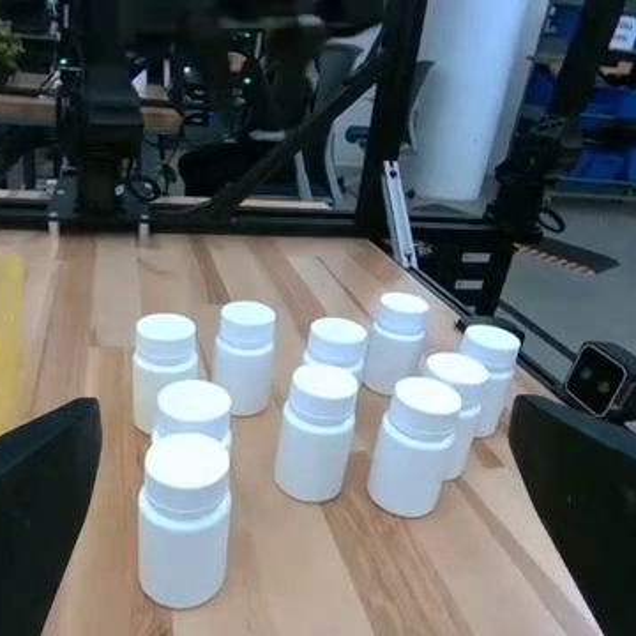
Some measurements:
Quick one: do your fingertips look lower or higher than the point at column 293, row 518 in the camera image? Higher
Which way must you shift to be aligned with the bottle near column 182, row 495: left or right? Left
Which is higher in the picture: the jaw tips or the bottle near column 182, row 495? The jaw tips
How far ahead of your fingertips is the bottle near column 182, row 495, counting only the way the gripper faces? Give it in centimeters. 9.3 cm
